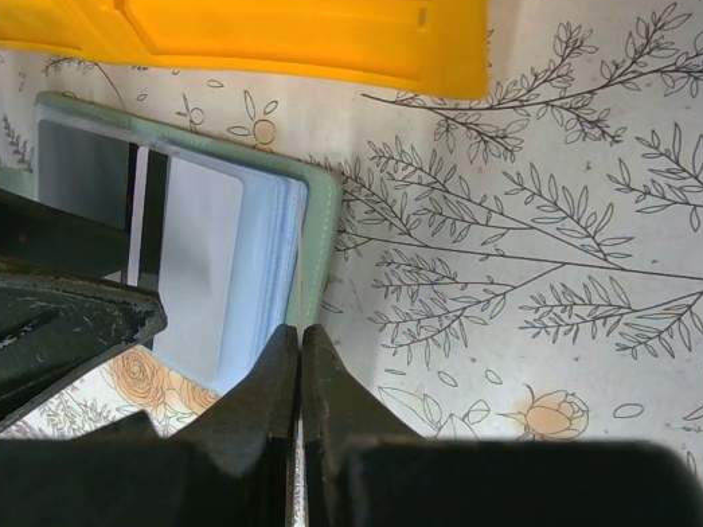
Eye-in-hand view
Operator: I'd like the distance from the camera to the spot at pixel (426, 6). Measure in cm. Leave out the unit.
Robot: 13.2
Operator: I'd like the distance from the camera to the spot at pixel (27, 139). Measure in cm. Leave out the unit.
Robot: 26.7
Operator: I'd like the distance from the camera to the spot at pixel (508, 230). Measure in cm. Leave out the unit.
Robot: 18.2
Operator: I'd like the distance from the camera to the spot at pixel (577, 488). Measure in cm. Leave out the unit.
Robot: 3.2
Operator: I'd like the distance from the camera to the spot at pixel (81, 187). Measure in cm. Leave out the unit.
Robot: 25.2
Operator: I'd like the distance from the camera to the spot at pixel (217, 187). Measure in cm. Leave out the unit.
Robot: 21.3
